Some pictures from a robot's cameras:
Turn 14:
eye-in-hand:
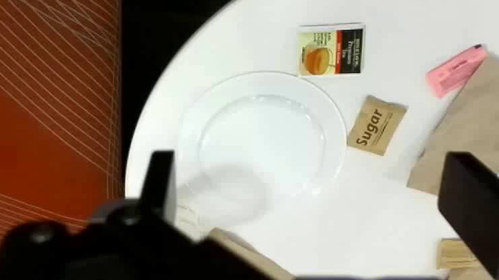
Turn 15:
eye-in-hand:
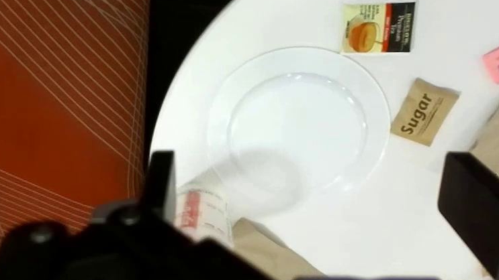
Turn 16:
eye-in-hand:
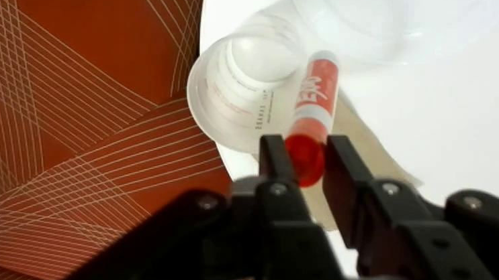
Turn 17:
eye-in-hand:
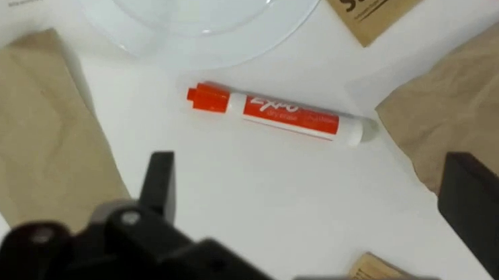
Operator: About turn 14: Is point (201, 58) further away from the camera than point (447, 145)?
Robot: No
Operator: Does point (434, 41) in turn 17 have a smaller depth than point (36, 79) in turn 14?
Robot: Yes
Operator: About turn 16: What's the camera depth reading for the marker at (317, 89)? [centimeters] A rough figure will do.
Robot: 21 centimetres
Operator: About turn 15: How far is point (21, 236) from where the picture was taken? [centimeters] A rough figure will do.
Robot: 10 centimetres
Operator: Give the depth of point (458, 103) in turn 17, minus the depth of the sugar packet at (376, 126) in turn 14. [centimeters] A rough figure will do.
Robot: -21 centimetres
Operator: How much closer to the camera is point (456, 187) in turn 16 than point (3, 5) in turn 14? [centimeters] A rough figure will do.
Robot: 21 centimetres
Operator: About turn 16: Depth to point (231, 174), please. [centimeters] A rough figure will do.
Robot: 52 centimetres
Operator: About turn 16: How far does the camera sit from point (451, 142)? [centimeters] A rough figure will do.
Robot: 47 centimetres
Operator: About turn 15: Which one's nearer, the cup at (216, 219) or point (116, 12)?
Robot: The cup at (216, 219)
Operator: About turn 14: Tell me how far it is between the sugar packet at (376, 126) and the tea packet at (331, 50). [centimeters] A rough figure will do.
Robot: 11 centimetres
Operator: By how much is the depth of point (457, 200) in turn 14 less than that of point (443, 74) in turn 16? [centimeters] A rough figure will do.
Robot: 29 centimetres
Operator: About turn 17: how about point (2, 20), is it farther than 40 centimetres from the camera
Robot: No
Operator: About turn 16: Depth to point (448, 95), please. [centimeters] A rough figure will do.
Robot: 45 centimetres
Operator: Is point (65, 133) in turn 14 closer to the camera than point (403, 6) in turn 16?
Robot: No
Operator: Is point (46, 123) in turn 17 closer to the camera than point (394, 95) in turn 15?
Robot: Yes
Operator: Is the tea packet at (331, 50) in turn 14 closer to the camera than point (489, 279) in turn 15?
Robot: Yes
